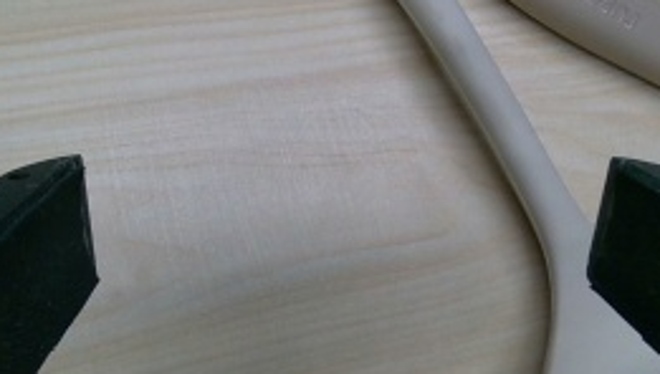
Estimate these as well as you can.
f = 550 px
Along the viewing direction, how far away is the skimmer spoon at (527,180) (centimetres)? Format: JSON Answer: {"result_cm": 15.7}
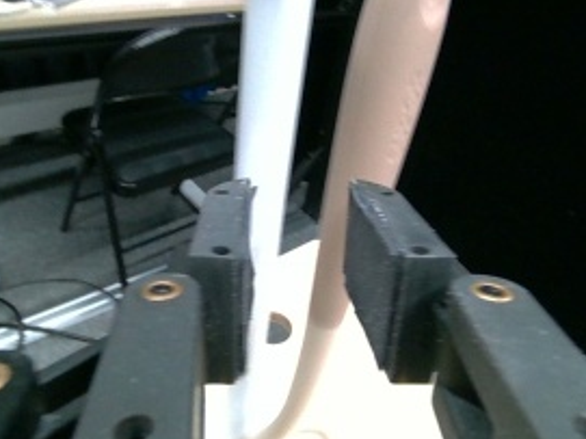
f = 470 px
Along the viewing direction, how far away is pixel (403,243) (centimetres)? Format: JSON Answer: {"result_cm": 8.4}
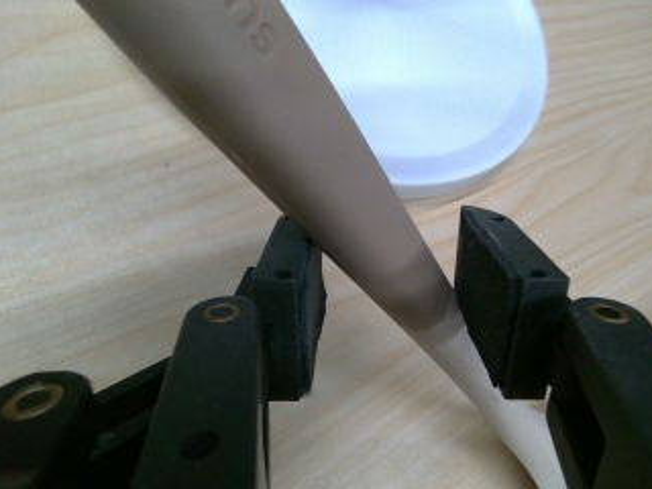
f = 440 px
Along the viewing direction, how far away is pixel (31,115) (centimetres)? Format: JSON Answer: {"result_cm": 14.1}
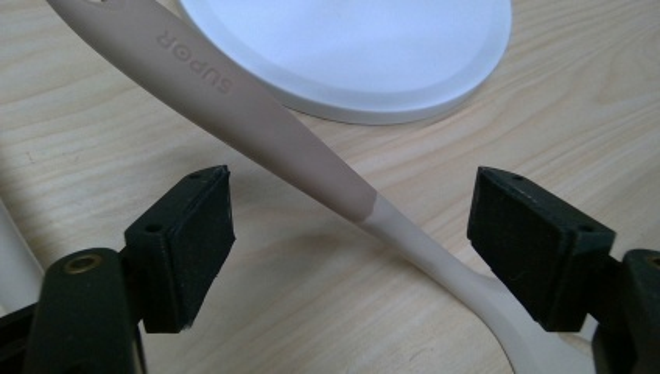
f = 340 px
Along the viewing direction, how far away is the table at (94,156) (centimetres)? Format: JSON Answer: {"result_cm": 14.3}
